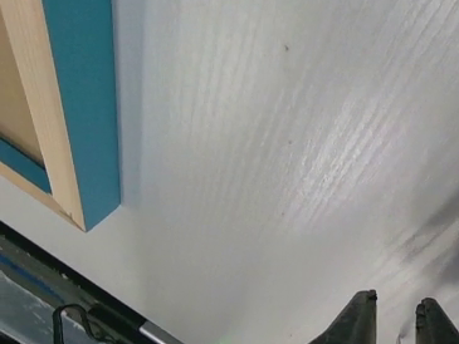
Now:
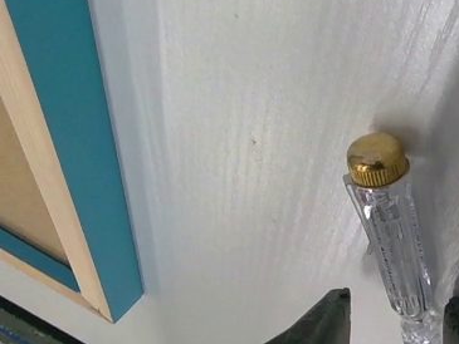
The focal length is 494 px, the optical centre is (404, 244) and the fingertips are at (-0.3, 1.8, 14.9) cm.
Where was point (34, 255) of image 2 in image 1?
[3, 148]
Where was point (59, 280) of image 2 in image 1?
[28, 178]
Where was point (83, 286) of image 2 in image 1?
[56, 189]
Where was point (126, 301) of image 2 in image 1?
[101, 211]
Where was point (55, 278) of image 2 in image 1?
[23, 174]
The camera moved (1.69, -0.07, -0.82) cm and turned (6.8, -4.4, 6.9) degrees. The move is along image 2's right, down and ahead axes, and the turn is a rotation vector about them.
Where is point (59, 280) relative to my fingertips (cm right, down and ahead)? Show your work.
In image 1: (28, 178)
Lens distortion: small
Corrected for the turn = (28, 178) rotated by (-6.8, 4.4, -6.9) degrees = (84, 280)
Disparity in x = 84 - 59 = 25 px
Pixels from centre = 84 - 404 = -320 px
Depth = (focal length * move right - pixels from centre * move ahead) / disparity = (494 * 1.69 - (-320) * (-0.82)) / 25 = (834.86 - 262.4) / 25 = 572.46 / 25 = 22.9 cm
Right of the camera ≈ -16.2 cm
Down from the camera ≈ 1.7 cm
From the fingertips = (right, down, depth) - fingertips = (-16.2, 1.7, 22.9) - (-0.3, 1.8, 14.9) = (-15.9, -0.1, 8.0) cm
Is that point where the fingertips would close? no
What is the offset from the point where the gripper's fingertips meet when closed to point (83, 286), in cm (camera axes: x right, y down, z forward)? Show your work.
In image 1: (56, 189)
Lens distortion: small
Corrected for the turn = (56, 189) rotated by (-6.8, 4.4, -6.9) degrees = (110, 287)
Disparity in x = 110 - 83 = 27 px
Pixels from centre = 110 - 404 = -294 px
Depth = (focal length * move right - pixels from centre * move ahead) / disparity = (494 * 1.69 - (-294) * (-0.82)) / 27 = (834.86 - 241.08) / 27 = 593.78 / 27 = 22.0 cm
Right of the camera ≈ -14.5 cm
Down from the camera ≈ 1.9 cm
From the fingertips = (right, down, depth) - fingertips = (-14.5, 1.9, 22.0) - (-0.3, 1.8, 14.9) = (-14.2, 0.1, 7.1) cm
Is that point where the fingertips would close? no
